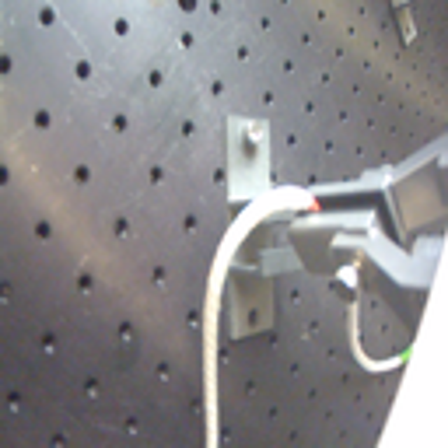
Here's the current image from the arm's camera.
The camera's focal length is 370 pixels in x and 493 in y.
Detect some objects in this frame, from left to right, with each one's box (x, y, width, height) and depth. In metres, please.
- gray metal bracket: [228, 116, 45, 224], 0.189 m
- silver screw: [245, 122, 21, 28], 0.188 m

